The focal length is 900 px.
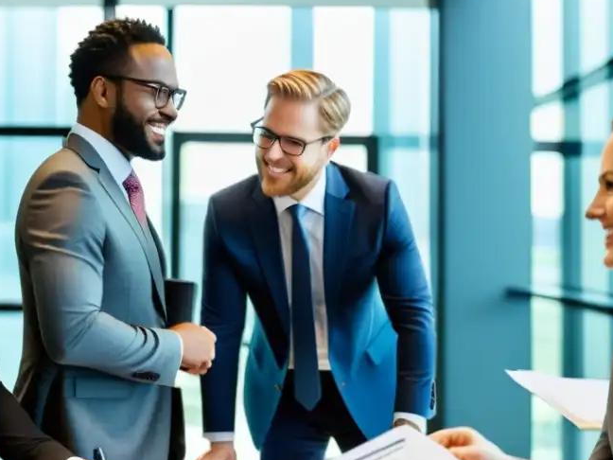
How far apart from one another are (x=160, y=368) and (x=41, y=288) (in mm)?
280

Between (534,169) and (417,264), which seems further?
(534,169)

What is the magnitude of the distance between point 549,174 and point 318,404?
10.0ft

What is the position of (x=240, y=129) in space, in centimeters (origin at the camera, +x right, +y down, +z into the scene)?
(-38, -58, 526)

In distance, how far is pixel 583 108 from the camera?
454 cm

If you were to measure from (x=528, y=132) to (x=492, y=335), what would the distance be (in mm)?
1149

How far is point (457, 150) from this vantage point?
16.6 feet

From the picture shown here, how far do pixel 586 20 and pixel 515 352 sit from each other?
1.81 meters

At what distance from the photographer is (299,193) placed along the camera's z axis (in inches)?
87.9

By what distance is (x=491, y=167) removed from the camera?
506cm

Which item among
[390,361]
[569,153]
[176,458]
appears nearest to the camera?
[176,458]

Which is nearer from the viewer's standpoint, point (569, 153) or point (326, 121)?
point (326, 121)

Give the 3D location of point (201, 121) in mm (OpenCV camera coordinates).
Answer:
(-607, -627, 5254)

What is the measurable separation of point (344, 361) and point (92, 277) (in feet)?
2.49

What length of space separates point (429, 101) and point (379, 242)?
325 centimetres

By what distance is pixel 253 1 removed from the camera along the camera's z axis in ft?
17.5

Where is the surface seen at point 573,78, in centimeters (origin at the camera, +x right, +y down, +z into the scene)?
(137, -78, 468)

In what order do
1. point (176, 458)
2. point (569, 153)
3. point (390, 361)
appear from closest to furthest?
point (176, 458) → point (390, 361) → point (569, 153)

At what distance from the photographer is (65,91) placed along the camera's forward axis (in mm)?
5486

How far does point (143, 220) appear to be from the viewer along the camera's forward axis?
201 centimetres

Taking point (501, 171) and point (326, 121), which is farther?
point (501, 171)

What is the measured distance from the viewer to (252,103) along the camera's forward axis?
5278mm

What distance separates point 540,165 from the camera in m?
5.03
